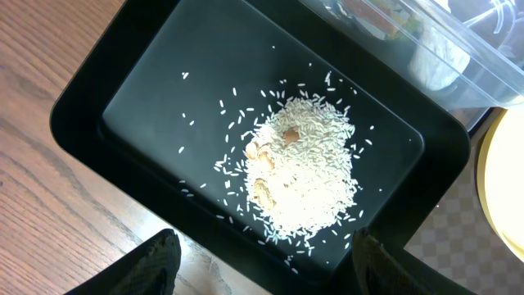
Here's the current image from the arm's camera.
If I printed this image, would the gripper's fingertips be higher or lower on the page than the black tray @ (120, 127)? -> lower
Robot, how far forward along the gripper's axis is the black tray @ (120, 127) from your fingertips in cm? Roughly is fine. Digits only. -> 14
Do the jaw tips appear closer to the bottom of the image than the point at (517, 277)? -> no
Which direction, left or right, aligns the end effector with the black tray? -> left
